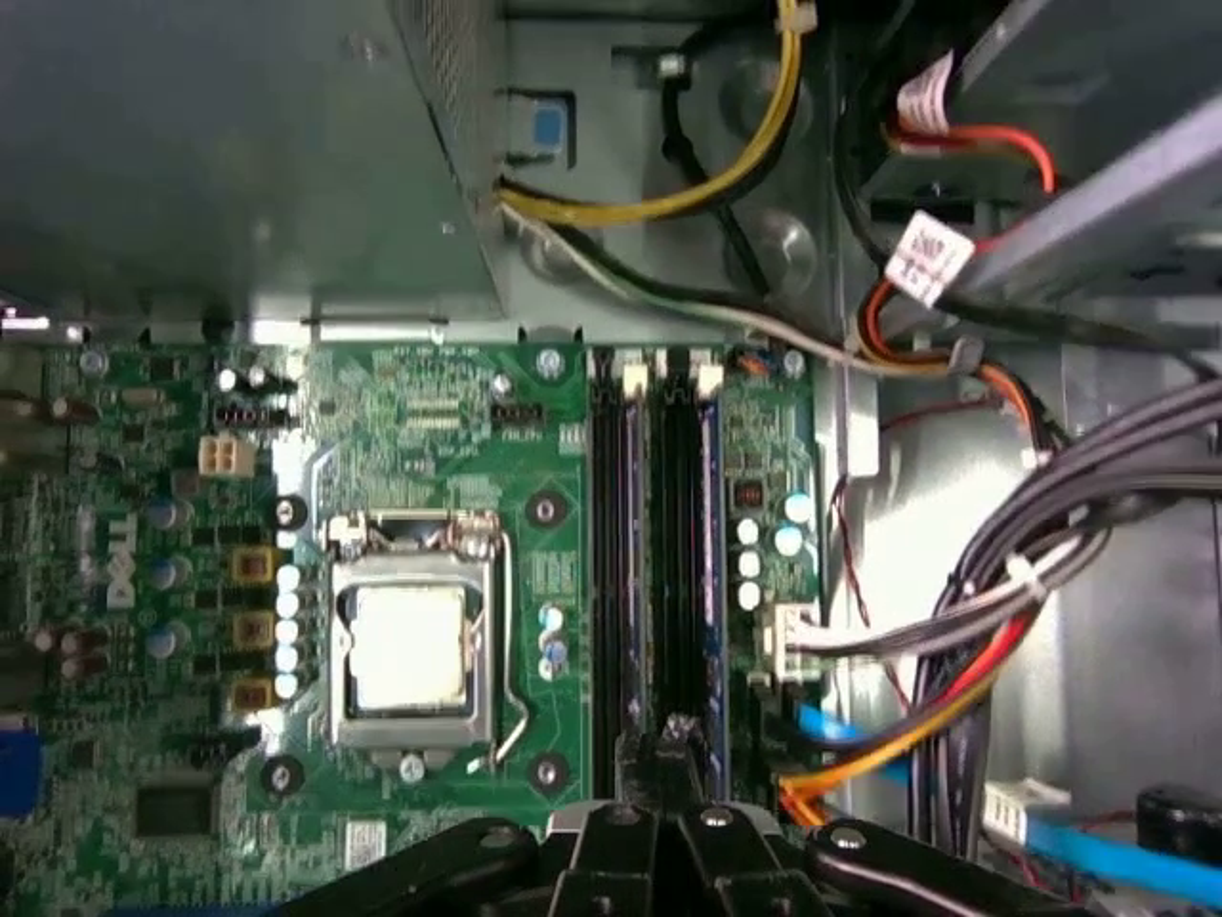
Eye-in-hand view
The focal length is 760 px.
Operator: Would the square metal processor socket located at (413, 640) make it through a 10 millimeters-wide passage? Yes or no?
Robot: no
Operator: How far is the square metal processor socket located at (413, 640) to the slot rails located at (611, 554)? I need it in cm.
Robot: 6.1 centimeters
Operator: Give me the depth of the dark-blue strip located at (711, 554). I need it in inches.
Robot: 8.0 inches
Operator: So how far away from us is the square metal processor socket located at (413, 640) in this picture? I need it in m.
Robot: 0.212 meters
